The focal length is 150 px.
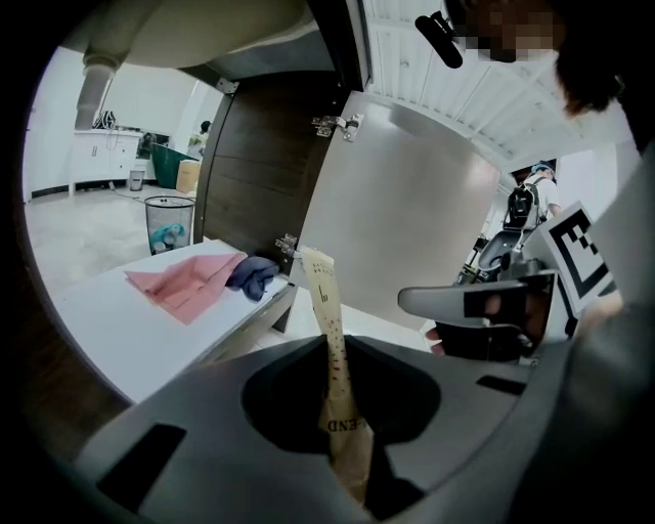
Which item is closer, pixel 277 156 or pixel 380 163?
pixel 380 163

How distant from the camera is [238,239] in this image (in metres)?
0.414

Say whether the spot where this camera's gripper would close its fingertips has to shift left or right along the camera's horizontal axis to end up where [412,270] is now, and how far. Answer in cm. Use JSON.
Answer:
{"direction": "right", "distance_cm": 17.1}

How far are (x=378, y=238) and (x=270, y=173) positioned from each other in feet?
0.972

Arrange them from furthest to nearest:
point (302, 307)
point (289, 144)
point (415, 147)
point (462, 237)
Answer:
point (302, 307), point (289, 144), point (462, 237), point (415, 147)

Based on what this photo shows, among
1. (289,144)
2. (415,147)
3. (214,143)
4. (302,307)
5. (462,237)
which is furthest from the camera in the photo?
(302,307)

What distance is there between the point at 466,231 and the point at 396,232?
0.517ft

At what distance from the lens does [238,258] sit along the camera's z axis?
11.54 inches

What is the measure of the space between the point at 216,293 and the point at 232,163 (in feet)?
1.185

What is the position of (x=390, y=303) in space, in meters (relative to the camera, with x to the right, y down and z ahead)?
(0.142, 0.099, 0.342)

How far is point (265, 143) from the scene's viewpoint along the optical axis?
0.316 meters

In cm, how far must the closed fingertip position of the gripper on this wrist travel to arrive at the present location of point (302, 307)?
54.2

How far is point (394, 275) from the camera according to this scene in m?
0.320

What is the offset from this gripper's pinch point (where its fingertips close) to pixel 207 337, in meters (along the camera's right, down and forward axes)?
(-0.185, 0.057, 0.066)

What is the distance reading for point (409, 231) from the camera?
0.286 metres

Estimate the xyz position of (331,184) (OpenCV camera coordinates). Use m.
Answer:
(0.003, -0.150, 0.286)

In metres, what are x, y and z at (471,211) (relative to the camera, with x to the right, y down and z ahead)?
(0.294, -0.104, 0.247)

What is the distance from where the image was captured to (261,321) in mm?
278

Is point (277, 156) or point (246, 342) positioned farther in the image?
point (277, 156)

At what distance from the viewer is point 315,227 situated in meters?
0.319

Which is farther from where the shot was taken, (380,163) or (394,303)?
(394,303)

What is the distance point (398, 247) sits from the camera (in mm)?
300

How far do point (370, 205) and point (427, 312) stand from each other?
227mm

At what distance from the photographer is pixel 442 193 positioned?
9.85 inches

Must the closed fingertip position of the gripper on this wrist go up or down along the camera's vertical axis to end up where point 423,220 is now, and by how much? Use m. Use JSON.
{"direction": "up", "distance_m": 0.134}

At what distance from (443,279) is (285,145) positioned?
18.86 inches

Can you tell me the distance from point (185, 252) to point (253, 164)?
28.5 cm
